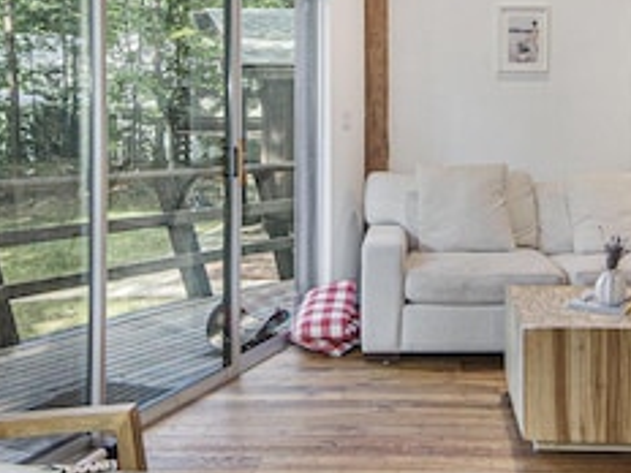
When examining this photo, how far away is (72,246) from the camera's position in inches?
119

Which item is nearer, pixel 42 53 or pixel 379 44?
pixel 42 53

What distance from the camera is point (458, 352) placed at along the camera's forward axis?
165 inches

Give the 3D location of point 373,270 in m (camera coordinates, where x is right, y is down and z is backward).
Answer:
(0.31, 0.16, -4.19)

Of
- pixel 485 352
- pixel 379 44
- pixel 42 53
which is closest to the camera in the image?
pixel 42 53

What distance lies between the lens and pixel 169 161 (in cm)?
350

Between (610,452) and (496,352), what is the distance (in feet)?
3.76

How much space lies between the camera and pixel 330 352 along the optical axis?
4366mm

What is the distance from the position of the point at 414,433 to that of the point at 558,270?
4.34ft

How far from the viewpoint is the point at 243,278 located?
4.12 metres

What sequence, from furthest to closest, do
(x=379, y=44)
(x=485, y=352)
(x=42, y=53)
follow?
(x=379, y=44) → (x=485, y=352) → (x=42, y=53)

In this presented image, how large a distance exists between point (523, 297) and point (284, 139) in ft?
5.37

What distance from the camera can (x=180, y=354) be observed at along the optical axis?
12.4 ft

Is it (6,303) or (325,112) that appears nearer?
(6,303)

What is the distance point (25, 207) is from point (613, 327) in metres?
2.06

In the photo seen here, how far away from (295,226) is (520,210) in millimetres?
1326

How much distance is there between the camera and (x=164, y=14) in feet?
11.1

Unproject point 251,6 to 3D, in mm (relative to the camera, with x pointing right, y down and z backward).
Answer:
(-307, -1143, -3969)

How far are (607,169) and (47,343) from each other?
3532 mm

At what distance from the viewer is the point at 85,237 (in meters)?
3.06

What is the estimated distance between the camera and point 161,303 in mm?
3562

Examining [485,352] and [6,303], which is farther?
[485,352]

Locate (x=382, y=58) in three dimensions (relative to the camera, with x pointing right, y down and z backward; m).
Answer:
(0.44, -1.16, -5.15)
